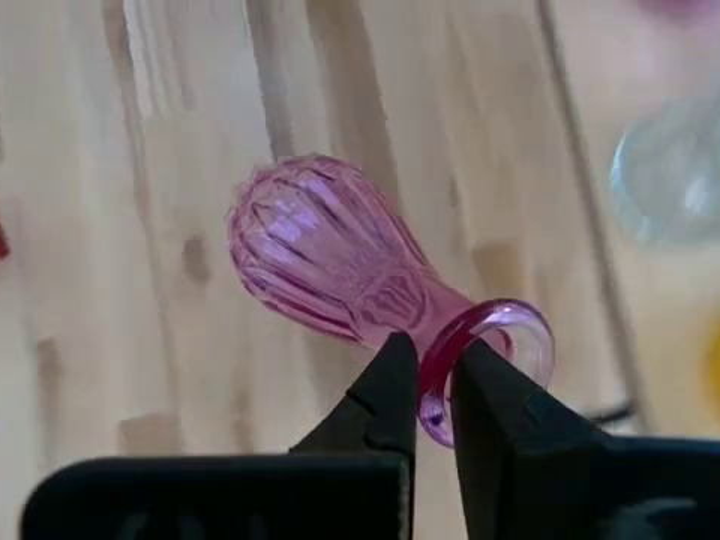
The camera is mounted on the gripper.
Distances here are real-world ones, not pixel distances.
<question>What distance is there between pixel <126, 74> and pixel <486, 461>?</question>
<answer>38.5 cm</answer>
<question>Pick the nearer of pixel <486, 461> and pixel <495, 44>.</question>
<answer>Pixel <486, 461></answer>
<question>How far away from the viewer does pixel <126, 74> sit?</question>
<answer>35.9 cm</answer>
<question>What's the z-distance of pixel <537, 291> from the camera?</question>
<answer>35.8 cm</answer>
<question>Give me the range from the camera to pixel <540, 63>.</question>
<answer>37.8 cm</answer>
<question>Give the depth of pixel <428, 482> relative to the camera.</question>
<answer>33.9 cm</answer>
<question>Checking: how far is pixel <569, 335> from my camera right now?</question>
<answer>35.6 cm</answer>
